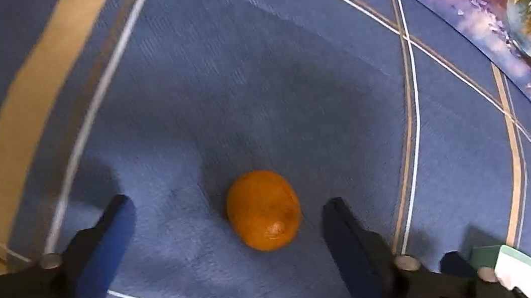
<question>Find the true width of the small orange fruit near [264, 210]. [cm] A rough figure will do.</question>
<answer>3cm</answer>
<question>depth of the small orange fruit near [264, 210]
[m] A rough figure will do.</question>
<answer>0.12m</answer>
